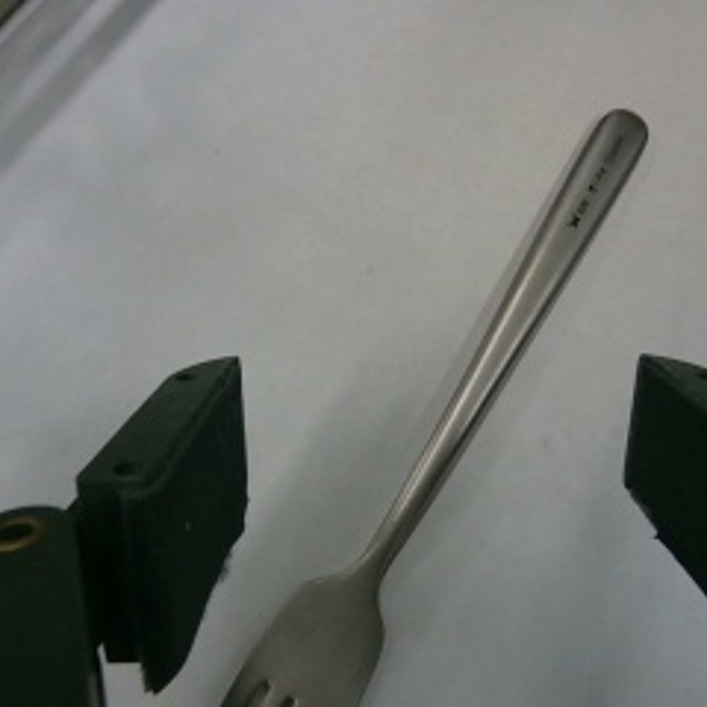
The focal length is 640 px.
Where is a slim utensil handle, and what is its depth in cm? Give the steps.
Pixel: (608, 154)
Endpoints: (377, 575), (631, 113)
Size in pixels = √((631 - 377)² + (575 - 113)²) = 527 px
Physical size ≈ 12.9 cm
Depth = focal length · physical size / size in pixels = 640 · 12.9 / 527 = 15.7 cm
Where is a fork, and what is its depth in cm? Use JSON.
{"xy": [310, 667], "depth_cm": 12.9}
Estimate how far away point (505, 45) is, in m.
0.167
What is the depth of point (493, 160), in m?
0.159
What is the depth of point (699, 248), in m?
0.158
